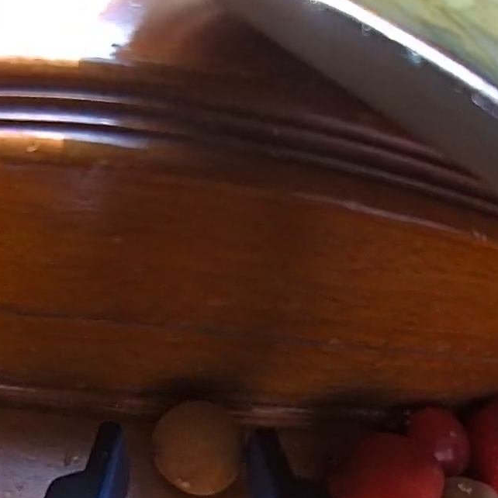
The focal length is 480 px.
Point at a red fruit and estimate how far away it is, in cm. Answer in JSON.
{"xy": [389, 485], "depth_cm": 10.7}
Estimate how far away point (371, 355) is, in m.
0.110
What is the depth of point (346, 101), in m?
0.070
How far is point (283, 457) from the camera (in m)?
0.102
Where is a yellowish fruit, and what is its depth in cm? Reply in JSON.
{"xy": [195, 439], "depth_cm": 11.2}
